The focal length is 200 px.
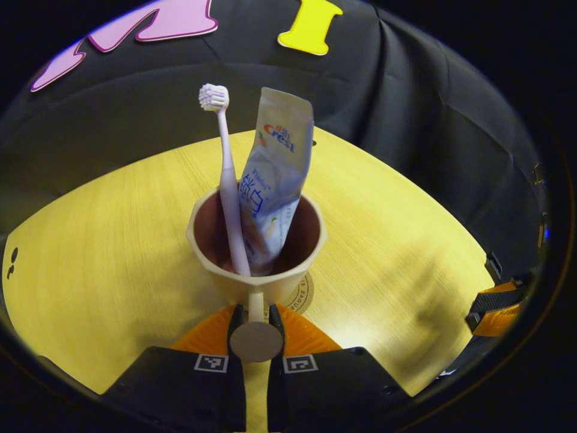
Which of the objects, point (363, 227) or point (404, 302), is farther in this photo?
point (363, 227)

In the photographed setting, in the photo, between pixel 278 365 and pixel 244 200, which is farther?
pixel 244 200

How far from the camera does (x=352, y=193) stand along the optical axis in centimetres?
33.6

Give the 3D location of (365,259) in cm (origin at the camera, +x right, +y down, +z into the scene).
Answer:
(10.7, 6.4, 24.1)

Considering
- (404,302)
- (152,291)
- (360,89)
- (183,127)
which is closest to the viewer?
(152,291)

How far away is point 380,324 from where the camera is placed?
0.177 metres

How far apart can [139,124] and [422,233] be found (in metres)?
0.613

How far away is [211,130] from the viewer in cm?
40.1

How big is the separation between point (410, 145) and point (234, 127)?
60.9 cm

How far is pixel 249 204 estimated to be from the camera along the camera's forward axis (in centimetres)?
11.9

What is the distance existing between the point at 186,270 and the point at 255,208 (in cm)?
14.5

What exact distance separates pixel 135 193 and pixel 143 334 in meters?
0.269

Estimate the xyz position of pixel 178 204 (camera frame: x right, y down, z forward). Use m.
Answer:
(-0.169, -0.023, 0.263)

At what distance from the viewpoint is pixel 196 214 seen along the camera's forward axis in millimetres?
116

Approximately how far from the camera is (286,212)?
0.392ft

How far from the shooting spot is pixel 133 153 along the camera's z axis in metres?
0.313

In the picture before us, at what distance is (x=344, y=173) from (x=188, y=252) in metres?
0.333

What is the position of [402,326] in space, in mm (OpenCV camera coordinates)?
(156, 154, 176)

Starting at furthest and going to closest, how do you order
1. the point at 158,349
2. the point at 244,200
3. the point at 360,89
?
1. the point at 360,89
2. the point at 244,200
3. the point at 158,349

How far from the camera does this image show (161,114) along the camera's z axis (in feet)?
0.943

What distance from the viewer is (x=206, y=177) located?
0.315 metres

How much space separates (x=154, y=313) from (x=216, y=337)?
133mm

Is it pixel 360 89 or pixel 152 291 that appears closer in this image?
pixel 152 291
